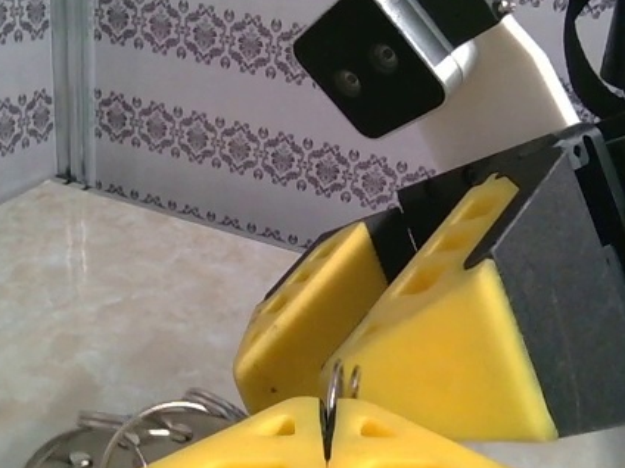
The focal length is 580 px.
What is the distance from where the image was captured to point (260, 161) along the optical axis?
2.454ft

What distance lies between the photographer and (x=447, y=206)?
0.172m

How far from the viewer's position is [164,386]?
45.6 centimetres

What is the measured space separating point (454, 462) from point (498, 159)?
96 millimetres

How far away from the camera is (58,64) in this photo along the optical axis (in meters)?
0.748

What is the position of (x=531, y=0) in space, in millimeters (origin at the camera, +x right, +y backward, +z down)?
(223, -578, -238)

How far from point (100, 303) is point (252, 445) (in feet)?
1.633

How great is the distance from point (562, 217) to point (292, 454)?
7.3cm

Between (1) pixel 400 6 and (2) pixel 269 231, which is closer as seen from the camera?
(1) pixel 400 6

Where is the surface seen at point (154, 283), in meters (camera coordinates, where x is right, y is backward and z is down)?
(-0.157, -0.578, 0.049)

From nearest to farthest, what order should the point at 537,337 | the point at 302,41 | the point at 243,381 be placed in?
the point at 537,337
the point at 243,381
the point at 302,41

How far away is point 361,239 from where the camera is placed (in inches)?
6.88

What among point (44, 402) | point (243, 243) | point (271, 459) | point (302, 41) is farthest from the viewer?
point (243, 243)

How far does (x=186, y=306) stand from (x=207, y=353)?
0.229 ft

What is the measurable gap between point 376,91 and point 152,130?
0.660 meters

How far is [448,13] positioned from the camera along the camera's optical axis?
0.502 ft

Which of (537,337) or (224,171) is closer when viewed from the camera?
(537,337)

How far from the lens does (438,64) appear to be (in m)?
0.155

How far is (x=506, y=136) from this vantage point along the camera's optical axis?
0.565 ft

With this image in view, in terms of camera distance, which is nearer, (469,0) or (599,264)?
(599,264)

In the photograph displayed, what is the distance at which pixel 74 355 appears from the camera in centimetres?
47.2

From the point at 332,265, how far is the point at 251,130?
1.936 ft

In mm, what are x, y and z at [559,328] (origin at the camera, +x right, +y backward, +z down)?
(46, -108, 18)
